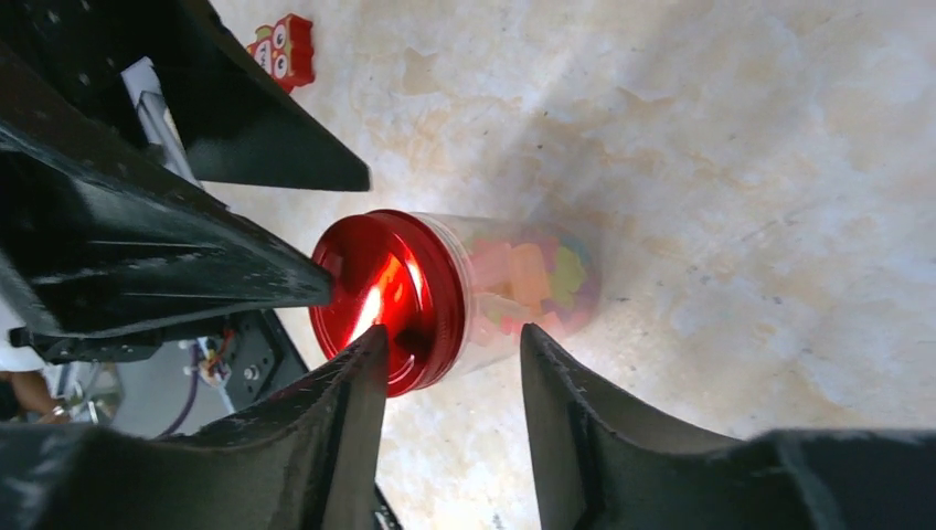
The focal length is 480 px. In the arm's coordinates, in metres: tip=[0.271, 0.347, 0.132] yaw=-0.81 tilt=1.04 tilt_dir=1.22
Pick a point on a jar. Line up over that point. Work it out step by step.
Jar: pixel (449, 278)
Spot straight below the gripper: (455, 334)
Offset right in the picture: about -0.001 m
Offset up in the picture: about 0.018 m
Picture right, in the arm's axes = (cos(yaw), sin(yaw)) = (cos(-0.81), sin(-0.81)) = (0.689, -0.724)
Picture up, in the arm's axes = (-sin(yaw), cos(yaw)) = (0.724, 0.689)
Move = offset right * picture right + offset up * picture up = -0.001 * (0.689, -0.724) + 0.018 * (0.724, 0.689) = (0.012, 0.013) m
Goal = tip + move = (0.271, 0.347) + (0.012, 0.013) = (0.283, 0.360) m
Length of the move = sqrt(0.012^2 + 0.013^2) = 0.018 m
Lined up before the move (within 0.02 m)? 0.018 < 0.02, so yes
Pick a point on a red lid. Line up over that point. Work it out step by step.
Red lid: pixel (381, 253)
Spot straight below the gripper: (455, 334)
Offset right in the picture: about -0.021 m
Offset up in the picture: about 0.026 m
Picture right, in the arm's axes = (cos(yaw), sin(yaw)) = (cos(-0.81), sin(-0.81)) = (0.689, -0.724)
Picture up, in the arm's axes = (-sin(yaw), cos(yaw)) = (0.724, 0.689)
Move = offset right * picture right + offset up * picture up = -0.021 * (0.689, -0.724) + 0.026 * (0.724, 0.689) = (0.004, 0.033) m
Goal = tip + move = (0.271, 0.347) + (0.004, 0.033) = (0.275, 0.380) m
Length of the move = sqrt(0.004^2 + 0.033^2) = 0.033 m
Lined up before the move (within 0.02 m)? 0.033 >= 0.02, so no
